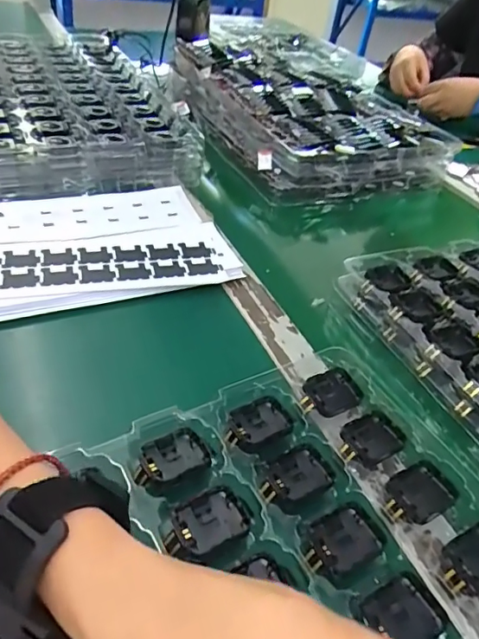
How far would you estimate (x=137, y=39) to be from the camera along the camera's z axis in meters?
1.142

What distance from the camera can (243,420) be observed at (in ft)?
1.125

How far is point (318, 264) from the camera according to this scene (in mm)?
789

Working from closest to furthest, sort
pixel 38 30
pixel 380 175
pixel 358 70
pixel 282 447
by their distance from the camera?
pixel 282 447 < pixel 380 175 < pixel 38 30 < pixel 358 70

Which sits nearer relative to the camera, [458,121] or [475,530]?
[475,530]

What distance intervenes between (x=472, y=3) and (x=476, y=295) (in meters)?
1.011

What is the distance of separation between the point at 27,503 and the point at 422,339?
0.338 m

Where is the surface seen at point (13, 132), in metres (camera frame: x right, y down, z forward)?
(-0.262, -0.217, 0.571)

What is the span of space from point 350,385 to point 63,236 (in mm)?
315

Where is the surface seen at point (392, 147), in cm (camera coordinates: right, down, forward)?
(21.6, -24.2, 69.4)

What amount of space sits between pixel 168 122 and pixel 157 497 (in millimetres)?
545

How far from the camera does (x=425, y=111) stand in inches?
39.59

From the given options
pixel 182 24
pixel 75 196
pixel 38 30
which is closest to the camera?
pixel 75 196

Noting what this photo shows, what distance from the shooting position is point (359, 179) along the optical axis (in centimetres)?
68.8

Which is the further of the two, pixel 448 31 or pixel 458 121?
pixel 448 31

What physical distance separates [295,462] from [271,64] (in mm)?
822

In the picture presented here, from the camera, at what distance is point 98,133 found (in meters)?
0.589

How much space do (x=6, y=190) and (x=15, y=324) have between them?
0.200 metres

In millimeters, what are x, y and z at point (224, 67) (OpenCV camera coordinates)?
(-26, -437, 856)

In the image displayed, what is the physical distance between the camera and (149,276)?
0.463 meters

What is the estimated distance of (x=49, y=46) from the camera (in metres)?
0.826

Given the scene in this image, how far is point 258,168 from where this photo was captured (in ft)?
2.255
